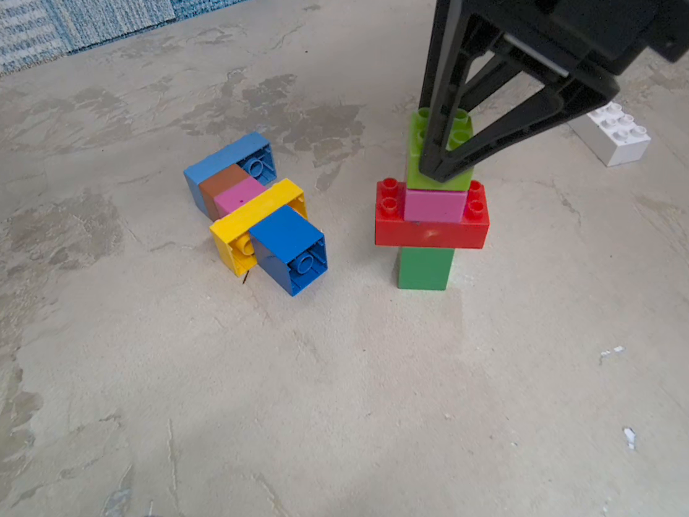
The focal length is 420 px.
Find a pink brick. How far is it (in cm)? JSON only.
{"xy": [425, 205], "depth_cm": 21.8}
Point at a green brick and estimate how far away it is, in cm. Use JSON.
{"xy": [425, 264], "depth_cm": 25.1}
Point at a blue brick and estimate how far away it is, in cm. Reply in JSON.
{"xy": [289, 243], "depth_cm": 25.0}
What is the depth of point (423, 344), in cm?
24.6
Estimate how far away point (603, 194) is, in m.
0.319
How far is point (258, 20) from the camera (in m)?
0.483
